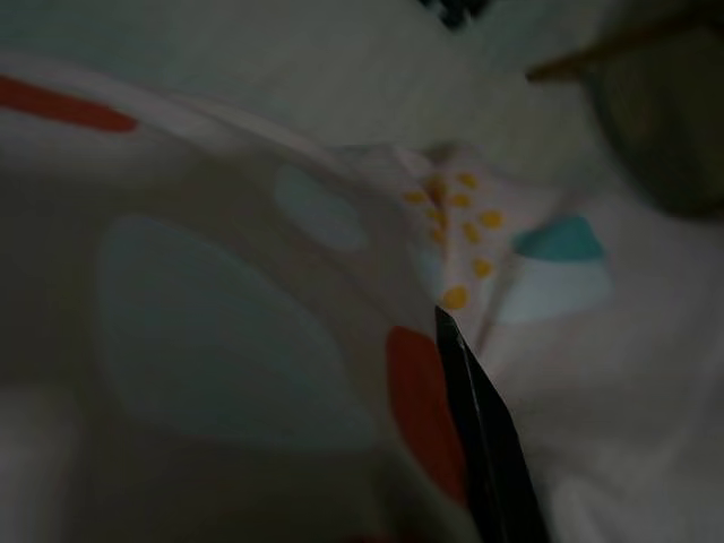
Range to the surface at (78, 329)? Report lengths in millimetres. 74
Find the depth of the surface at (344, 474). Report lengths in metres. 0.066
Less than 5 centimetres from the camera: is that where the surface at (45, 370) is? no
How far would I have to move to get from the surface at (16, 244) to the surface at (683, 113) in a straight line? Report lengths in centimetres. 114.5
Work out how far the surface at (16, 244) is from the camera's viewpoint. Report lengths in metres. 0.083
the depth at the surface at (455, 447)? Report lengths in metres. 0.069
